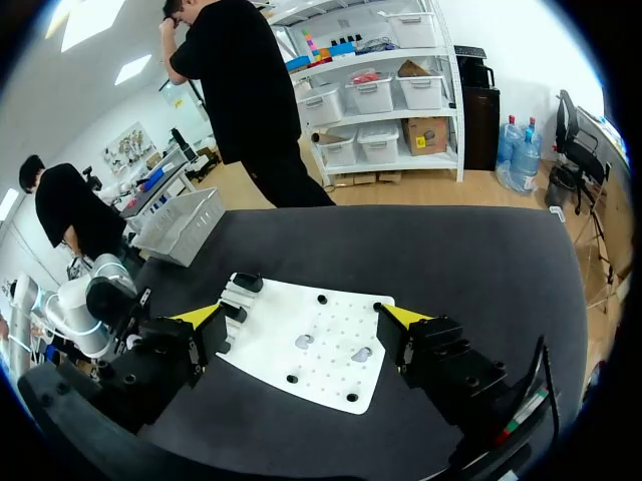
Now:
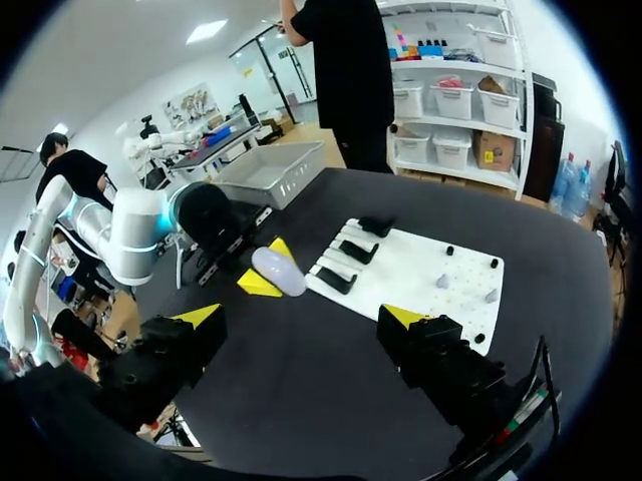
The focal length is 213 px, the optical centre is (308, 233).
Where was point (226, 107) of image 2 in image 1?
[162, 143]
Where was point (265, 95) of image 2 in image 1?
[197, 124]
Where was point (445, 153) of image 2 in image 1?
[373, 150]
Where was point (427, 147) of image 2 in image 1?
[354, 148]
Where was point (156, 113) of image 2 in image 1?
[97, 162]
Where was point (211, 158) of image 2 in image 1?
[148, 204]
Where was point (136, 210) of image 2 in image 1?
[72, 305]
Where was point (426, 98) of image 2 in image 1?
[346, 98]
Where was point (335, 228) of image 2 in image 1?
[223, 284]
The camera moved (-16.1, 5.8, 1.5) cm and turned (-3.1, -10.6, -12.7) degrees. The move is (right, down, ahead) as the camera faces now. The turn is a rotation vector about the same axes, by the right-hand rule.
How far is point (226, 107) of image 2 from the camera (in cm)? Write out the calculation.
Match in image 1: (162, 143)
Lens distortion: too large to triangulate
Estimated depth ≈ 395.5 cm
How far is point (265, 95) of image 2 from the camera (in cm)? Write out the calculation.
Match in image 1: (197, 124)
Lens distortion: too large to triangulate
Estimated depth ≈ 408.5 cm
